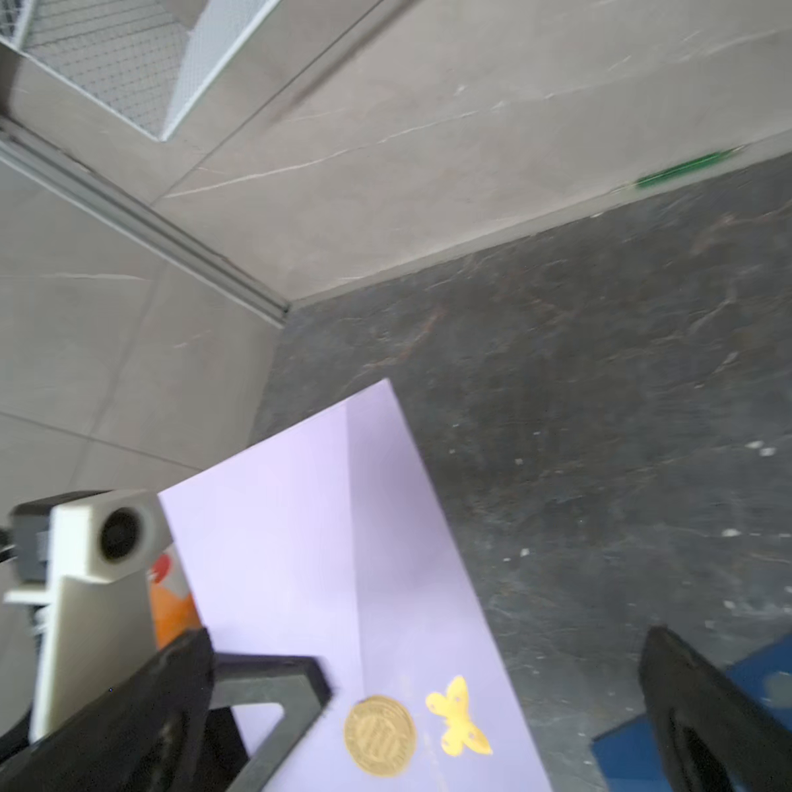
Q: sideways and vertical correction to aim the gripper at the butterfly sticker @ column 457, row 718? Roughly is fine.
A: right by 1 centimeter, then down by 6 centimeters
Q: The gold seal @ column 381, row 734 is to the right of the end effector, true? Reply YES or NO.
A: NO
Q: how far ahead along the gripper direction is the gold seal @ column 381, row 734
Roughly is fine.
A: approx. 2 centimeters
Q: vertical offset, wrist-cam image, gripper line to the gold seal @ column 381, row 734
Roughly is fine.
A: down by 7 centimeters
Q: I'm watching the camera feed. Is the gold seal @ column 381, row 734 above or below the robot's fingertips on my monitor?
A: below
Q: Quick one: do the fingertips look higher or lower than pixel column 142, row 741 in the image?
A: higher
